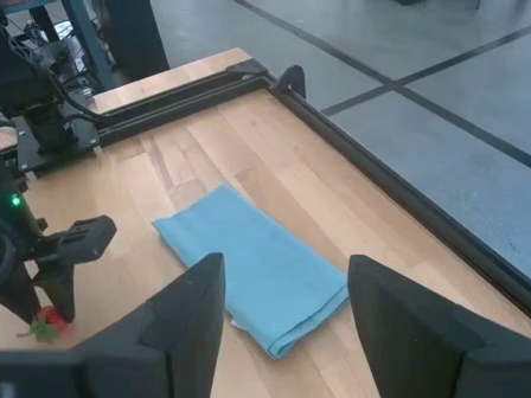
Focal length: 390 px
Checking alignment with the red strawberry at <49, 326>: does the arm go left or right?
left

Please estimate how far the red strawberry at <49, 326> lies ahead of the gripper tips along its pointing axis. Give it in cm.
23.0

In the wrist image, what vertical offset does the red strawberry at <49, 326> have from the end effector's pointing axis? Give it in cm.
19.2 down

